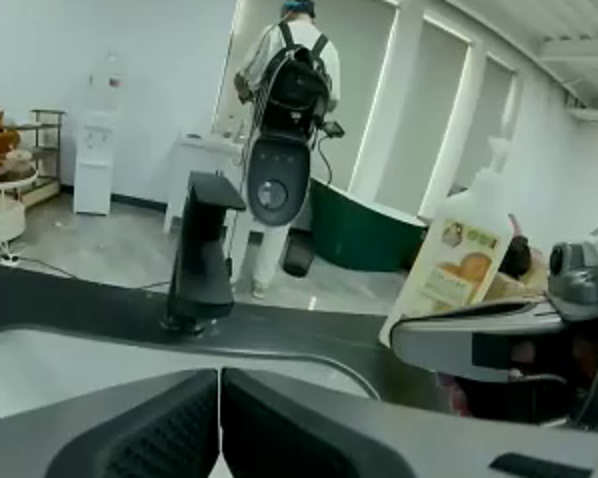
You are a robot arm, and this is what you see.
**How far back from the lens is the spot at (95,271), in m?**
1.559 metres

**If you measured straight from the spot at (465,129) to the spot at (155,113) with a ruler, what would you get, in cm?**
361.5 centimetres

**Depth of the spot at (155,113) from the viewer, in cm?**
244.3 centimetres

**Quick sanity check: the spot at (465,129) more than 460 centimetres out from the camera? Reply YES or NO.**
NO

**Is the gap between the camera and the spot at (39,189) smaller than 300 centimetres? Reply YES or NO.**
YES

